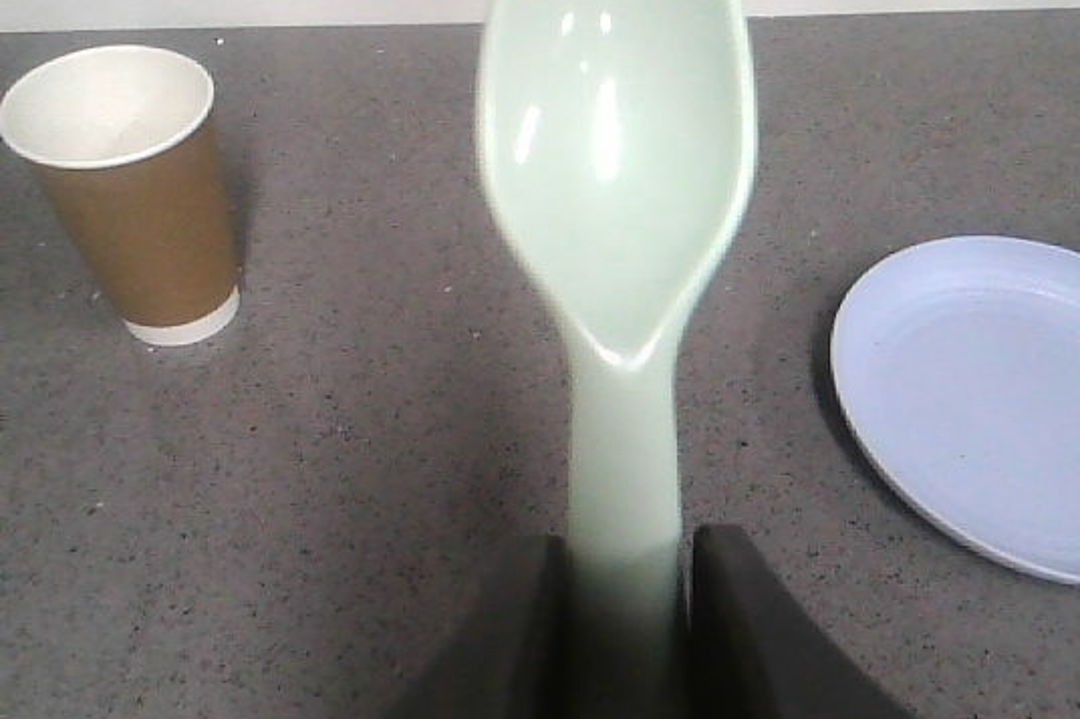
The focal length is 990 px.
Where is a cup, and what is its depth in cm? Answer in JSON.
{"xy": [109, 123], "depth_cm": 49.3}
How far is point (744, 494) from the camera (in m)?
0.495
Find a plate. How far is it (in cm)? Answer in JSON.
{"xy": [1040, 401], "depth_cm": 54.1}
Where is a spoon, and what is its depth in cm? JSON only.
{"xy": [615, 107], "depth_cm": 13.0}
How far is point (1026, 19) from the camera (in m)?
0.830
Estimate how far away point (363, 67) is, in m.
0.714
